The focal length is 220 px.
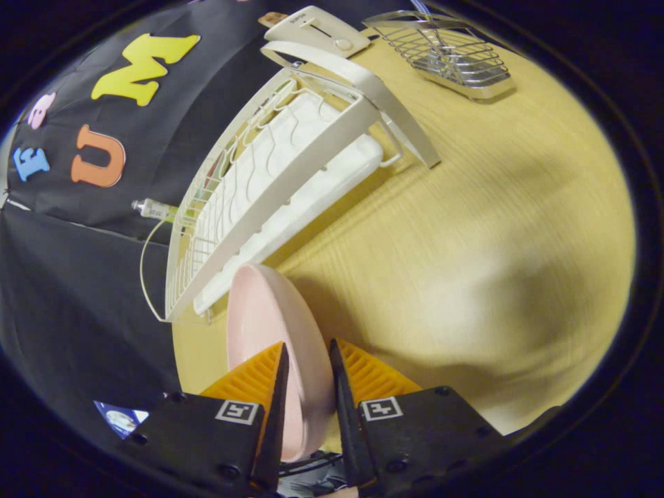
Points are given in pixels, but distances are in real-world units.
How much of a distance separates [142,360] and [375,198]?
118.4 cm

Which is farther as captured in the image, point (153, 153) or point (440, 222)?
point (153, 153)

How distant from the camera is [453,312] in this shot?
12.4 centimetres

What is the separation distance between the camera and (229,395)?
0.230 feet

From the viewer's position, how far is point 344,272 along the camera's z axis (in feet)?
0.63

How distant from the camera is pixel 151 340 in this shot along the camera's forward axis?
68.5 centimetres

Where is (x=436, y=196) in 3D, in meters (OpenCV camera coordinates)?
(0.078, -0.044, 0.148)

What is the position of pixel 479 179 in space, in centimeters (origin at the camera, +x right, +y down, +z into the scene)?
(10.8, -5.7, 12.6)

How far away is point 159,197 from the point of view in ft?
2.32

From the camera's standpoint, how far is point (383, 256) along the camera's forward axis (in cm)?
17.0

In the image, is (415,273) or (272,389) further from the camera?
(415,273)

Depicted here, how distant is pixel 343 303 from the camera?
0.18 meters

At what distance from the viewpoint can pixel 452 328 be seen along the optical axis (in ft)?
0.40

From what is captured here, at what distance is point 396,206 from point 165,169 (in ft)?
2.84

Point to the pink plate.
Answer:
(267,325)

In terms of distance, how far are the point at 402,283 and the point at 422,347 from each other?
0.06m

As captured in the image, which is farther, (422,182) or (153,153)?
(153,153)

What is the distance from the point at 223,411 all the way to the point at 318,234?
0.19 m
